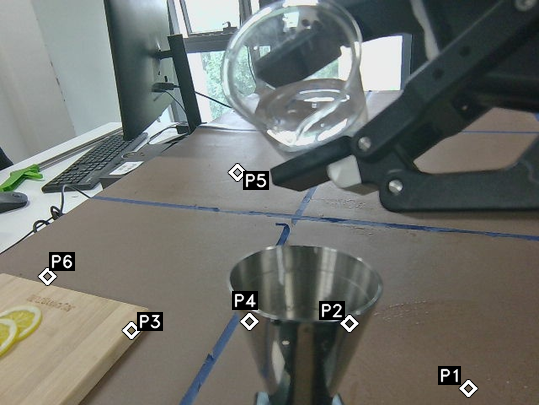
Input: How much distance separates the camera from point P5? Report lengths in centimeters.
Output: 76.2 cm
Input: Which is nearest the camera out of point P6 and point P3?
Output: point P3
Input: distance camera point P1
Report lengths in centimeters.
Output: 31.1 cm
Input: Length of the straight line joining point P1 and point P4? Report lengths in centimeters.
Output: 24.8 cm
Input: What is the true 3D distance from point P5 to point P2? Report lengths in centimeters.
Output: 62.9 cm
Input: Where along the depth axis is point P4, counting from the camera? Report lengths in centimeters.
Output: 15.7 cm
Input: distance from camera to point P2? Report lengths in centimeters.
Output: 14.8 cm
